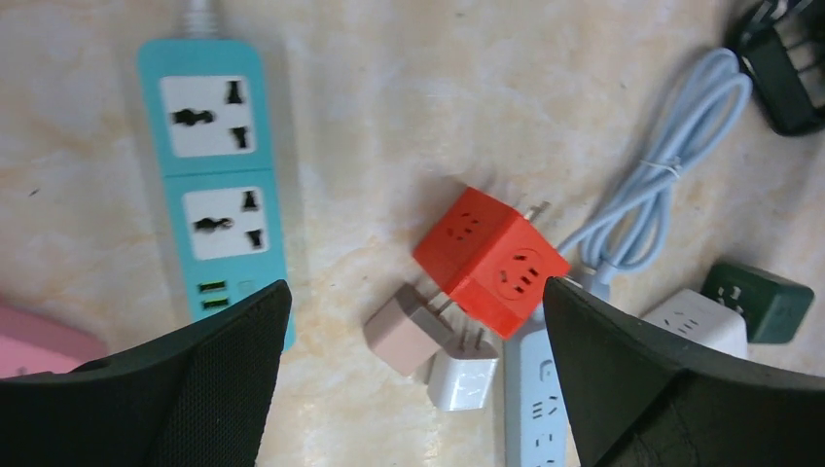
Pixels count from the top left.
**Relative to the light blue power strip at column 201, row 73, is the pink power strip at column 44, row 345 on the left or the right in the image?**
Left

**Would you say the white two-pin plug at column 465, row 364 is wider than 2 cm? (yes/no)**
Yes

**Toward which side of the frame must the white two-pin plug be moved to get to the pink power strip at column 44, row 345? Say left or right.**
Left

**The white two-pin plug is staying where it is; to get the light blue power strip at column 201, row 73 there, must it go farther from the camera or closer to it?**
Farther

**Suppose the pink power strip at column 44, row 345 doesn't move. Would the white two-pin plug have to travel farther from the camera or closer to the camera to reach it?**
Closer

